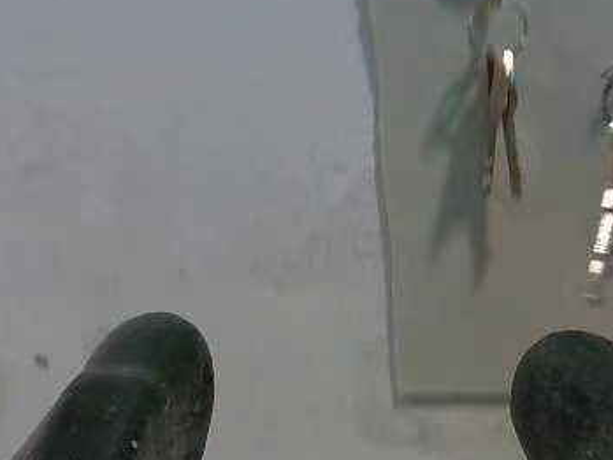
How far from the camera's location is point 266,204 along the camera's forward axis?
307 millimetres

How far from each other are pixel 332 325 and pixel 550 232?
0.326 ft

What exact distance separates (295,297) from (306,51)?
0.338 ft

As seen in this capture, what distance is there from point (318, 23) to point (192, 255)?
112mm

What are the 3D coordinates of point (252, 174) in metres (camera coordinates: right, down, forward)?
(-0.023, -0.023, 0.305)

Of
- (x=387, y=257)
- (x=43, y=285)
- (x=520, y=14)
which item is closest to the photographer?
(x=520, y=14)

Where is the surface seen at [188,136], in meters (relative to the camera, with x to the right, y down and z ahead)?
(-0.049, -0.039, 0.307)

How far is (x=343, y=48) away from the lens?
0.29 meters

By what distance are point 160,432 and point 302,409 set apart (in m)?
0.26

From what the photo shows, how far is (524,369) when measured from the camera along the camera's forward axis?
0.10 meters

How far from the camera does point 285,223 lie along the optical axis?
307 mm

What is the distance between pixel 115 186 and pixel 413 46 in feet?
0.46

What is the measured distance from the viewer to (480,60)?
0.903 ft

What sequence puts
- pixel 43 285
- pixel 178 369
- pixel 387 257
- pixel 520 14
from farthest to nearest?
pixel 43 285 > pixel 387 257 > pixel 520 14 > pixel 178 369

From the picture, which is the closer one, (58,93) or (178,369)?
(178,369)

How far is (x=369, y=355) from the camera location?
1.029 feet

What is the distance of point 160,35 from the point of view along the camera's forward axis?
299 mm

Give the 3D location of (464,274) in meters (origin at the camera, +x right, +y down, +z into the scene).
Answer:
(0.066, 0.019, 0.296)

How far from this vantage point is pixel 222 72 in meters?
0.30

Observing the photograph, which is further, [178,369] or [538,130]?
[538,130]

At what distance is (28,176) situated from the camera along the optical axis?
323 mm

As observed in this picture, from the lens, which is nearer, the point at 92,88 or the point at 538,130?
the point at 538,130

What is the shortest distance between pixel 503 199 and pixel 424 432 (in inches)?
4.41
